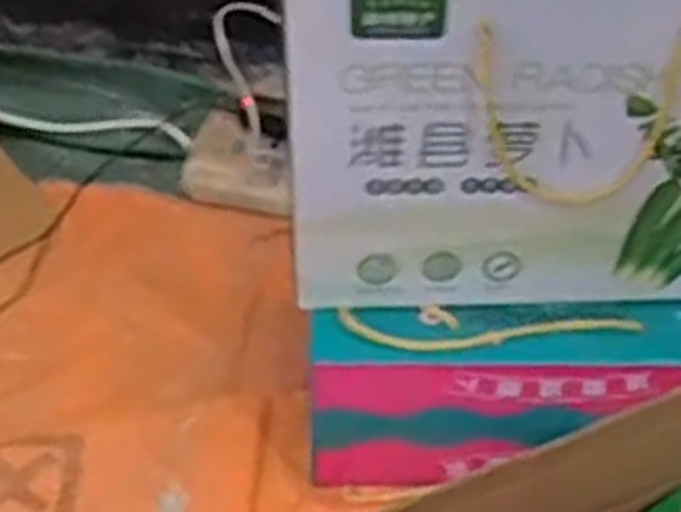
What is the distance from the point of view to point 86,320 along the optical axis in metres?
1.060

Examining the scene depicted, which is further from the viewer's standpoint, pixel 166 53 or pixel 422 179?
pixel 166 53

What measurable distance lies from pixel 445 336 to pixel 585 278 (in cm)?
10.9

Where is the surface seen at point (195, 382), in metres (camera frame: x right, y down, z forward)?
(-0.114, 0.101, 1.004)

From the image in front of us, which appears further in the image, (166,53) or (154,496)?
(166,53)

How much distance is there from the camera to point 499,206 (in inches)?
32.45

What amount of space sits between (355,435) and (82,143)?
47.4 cm

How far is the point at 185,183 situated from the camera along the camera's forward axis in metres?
1.142

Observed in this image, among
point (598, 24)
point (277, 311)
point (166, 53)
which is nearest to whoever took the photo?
point (598, 24)

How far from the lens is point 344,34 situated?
71.8 cm

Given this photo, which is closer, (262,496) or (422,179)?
(422,179)

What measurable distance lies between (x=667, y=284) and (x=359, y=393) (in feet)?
0.778

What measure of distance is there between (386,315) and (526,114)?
0.188 m

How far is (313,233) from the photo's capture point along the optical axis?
32.77 inches

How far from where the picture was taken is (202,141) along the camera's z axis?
1.166 meters

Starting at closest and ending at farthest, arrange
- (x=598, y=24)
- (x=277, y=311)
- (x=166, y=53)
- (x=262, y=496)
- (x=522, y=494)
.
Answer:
(x=522, y=494)
(x=598, y=24)
(x=262, y=496)
(x=277, y=311)
(x=166, y=53)

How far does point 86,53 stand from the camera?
123.3 cm

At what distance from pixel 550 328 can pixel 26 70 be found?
618mm

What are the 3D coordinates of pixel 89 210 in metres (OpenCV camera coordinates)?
(-0.224, -0.041, 1.141)

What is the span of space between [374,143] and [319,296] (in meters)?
0.141

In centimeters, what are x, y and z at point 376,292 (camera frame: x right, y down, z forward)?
(2.5, 2.6, 86.3)

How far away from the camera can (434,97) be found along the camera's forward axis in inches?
29.47

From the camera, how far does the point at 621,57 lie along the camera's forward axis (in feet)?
2.402
